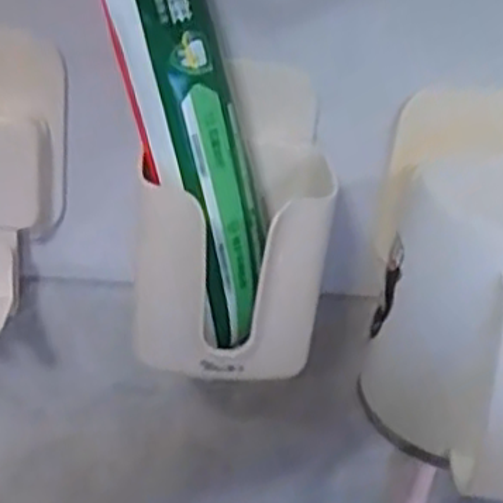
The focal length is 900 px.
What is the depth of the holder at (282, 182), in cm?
37.1
